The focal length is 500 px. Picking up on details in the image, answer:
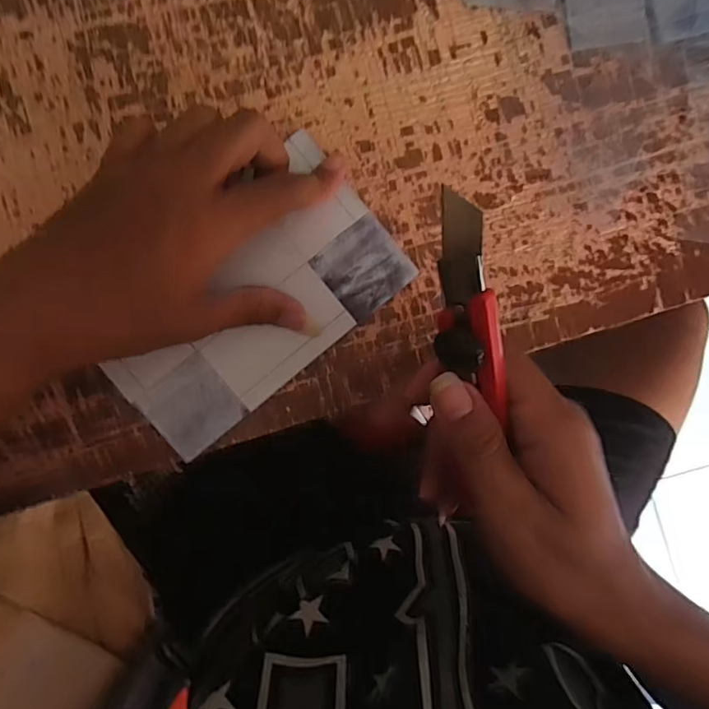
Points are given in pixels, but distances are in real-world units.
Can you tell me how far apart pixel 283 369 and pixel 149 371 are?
2.90 inches

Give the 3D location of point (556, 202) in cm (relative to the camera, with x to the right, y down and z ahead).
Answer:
(11.8, -9.0, 29.4)

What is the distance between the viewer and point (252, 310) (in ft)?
0.852

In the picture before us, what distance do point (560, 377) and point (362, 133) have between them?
46.8cm

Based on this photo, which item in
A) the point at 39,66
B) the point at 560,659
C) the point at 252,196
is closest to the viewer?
the point at 252,196

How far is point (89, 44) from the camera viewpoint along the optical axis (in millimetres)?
264

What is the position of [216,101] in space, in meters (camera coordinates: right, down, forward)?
(-0.079, -0.145, 0.274)

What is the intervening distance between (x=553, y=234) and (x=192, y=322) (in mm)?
210

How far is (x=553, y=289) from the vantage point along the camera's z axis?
0.979ft

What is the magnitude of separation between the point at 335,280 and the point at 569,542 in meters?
0.169

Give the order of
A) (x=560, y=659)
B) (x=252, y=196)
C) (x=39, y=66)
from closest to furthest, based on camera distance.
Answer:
(x=252, y=196), (x=39, y=66), (x=560, y=659)

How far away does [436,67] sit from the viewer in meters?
0.282

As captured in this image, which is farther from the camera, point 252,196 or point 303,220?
point 303,220

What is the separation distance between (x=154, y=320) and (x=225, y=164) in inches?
3.16

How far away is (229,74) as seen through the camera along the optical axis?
273mm

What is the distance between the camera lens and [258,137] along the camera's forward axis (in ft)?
0.782

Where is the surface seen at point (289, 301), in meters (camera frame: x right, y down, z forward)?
(-0.036, -0.030, 0.269)

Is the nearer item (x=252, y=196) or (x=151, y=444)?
(x=252, y=196)

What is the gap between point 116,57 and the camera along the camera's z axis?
266mm

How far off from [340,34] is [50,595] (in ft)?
3.737

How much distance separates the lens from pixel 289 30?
0.273 m

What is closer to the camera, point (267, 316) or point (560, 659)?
point (267, 316)

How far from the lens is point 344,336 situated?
0.290 m
